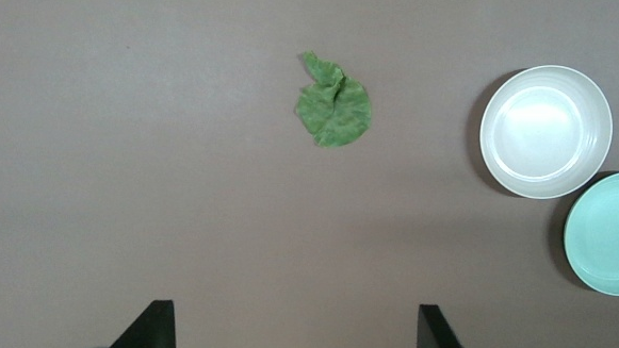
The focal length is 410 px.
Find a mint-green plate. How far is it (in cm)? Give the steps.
Position in the image: (612, 233)
Edges: (612, 176), (612, 294)
Span in the image = 294 − 176 = 118 px
Actual span ≈ 19.0 cm
Distance = focal length × actual span / span in the image = 410 × 19.0 / 118 = 66.0 cm
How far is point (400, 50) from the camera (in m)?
0.614
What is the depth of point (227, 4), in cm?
60.3
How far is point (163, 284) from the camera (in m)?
0.655
